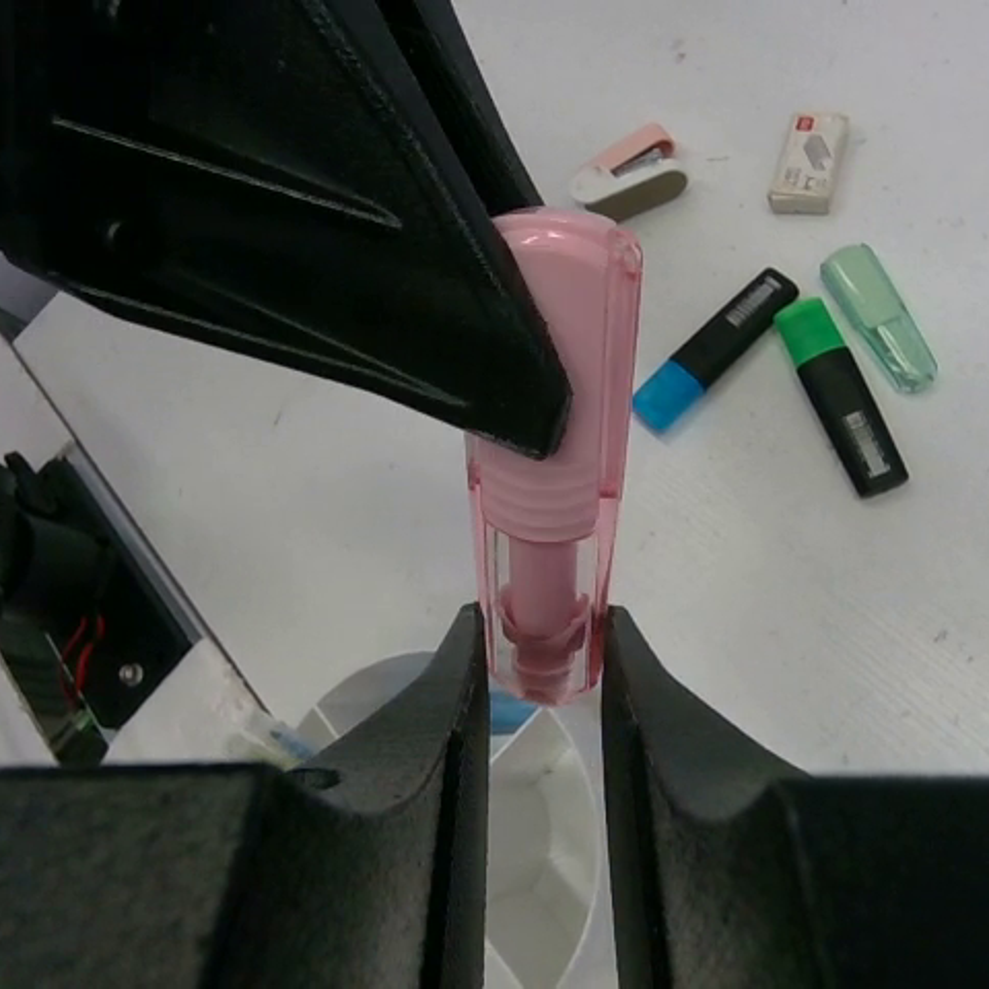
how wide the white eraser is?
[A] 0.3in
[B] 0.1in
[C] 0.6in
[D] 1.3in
D
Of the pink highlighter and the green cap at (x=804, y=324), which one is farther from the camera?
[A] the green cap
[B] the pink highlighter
A
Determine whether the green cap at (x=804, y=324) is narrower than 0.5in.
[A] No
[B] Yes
A
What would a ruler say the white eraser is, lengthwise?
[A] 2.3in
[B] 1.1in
A
